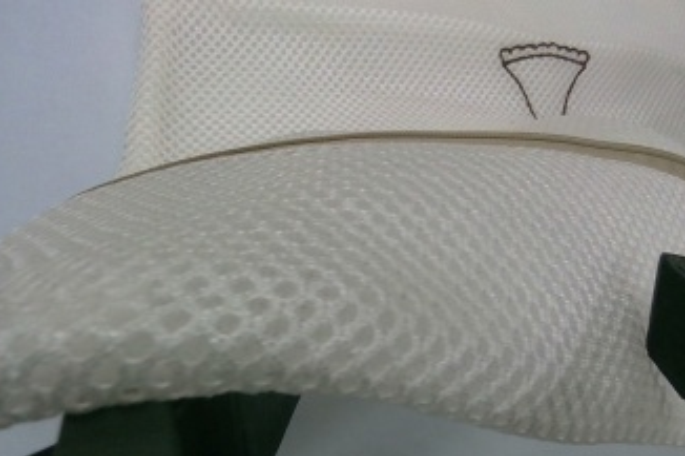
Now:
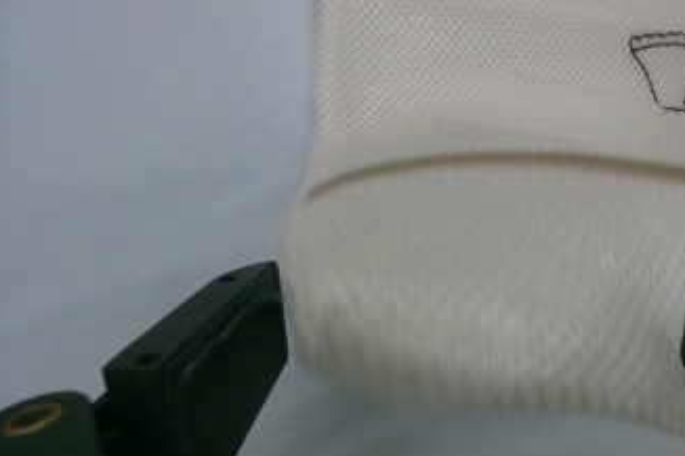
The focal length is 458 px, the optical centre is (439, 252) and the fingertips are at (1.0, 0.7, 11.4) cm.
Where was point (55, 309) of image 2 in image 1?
out of view
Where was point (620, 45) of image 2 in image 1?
[490, 58]
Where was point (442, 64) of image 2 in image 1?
[290, 85]
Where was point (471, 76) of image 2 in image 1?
[324, 98]
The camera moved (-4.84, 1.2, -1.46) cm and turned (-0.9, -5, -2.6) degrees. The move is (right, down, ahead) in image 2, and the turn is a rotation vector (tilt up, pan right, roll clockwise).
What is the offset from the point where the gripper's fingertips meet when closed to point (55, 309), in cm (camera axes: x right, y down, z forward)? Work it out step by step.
In image 1: out of view, so can't triangulate
Depth by eye ≈ 14.4 cm
Right of the camera = (x − centre x) × depth / focal length = (55 − 439) × 14.4 / 458 = -12.1 cm
Down from the camera = (y − centre y) × depth / focal length = (309 − 252) × 14.4 / 458 = 1.8 cm
From the fingertips = (right, down, depth) − fingertips = (-12.1, 1.8, 14.4) − (1.0, 0.7, 11.4) = (-13.1, 1.1, 3.0) cm
Between the fingers? no
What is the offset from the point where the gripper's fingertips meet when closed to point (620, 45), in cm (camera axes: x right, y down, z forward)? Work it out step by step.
In image 1: (490, 58)
Lens distortion: small
With the camera's turn undone = (490, 58) rotated by (0.9, 5, 2.6) degrees = (541, 50)
Shift in x = 541 − 620 = -79 px
Pixels from centre = 541 − 439 = 102 px
Depth = (focal length × move right − pixels from centre × move ahead) / shift = (458 × (-4.84) − 102 × (-1.46)) / (-79) = (-2216.72 − (-148.92)) / (-79) = -2067.8 / (-79) = 26.2 cm
Right of the camera ≈ 10.5 cm
Down from the camera ≈ -12.0 cm
From the fingertips = (right, down, depth) − fingertips = (10.5, -12.0, 26.2) − (1.0, 0.7, 11.4) = (9.5, -12.7, 14.8) cm
Between the fingers? no
